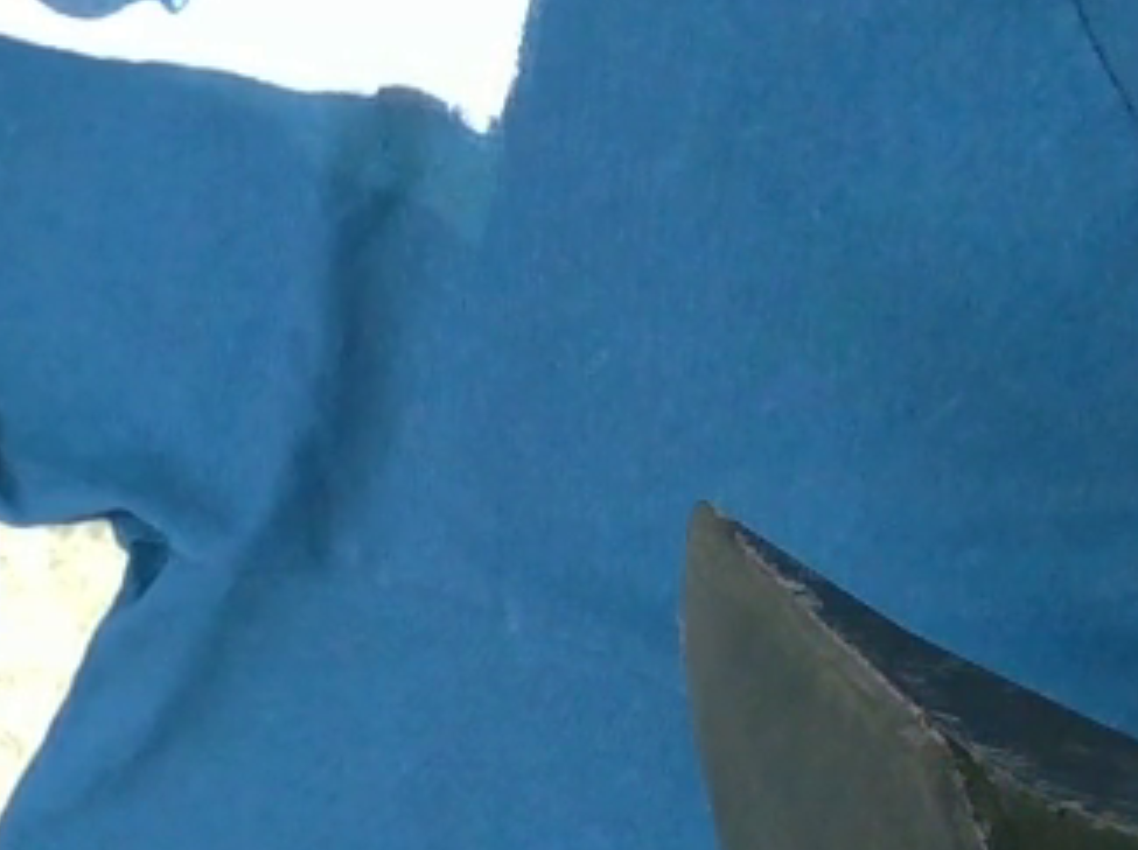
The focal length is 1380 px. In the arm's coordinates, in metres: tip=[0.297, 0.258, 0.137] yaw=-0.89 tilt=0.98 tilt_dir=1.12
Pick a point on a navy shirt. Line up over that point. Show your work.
Navy shirt: pixel (414, 64)
Spot straight below the gripper: (709, 463)
Gap right in the picture: about -0.061 m
Gap up in the picture: about 0.079 m
Picture right, in the arm's axes = (cos(yaw), sin(yaw)) = (cos(-0.89), sin(-0.89)) = (0.629, -0.777)
Picture up, in the arm's axes = (-sin(yaw), cos(yaw)) = (0.777, 0.629)
Move = gap right * picture right + gap up * picture up = -0.061 * (0.629, -0.777) + 0.079 * (0.777, 0.629) = (0.023, 0.097) m
Goal = tip + move = (0.297, 0.258) + (0.023, 0.097) = (0.320, 0.355) m
Distance to move = sqrt(0.023^2 + 0.097^2) = 0.100 m
Lined up before moving (within 0.02 m)? 0.100 >= 0.02, so no
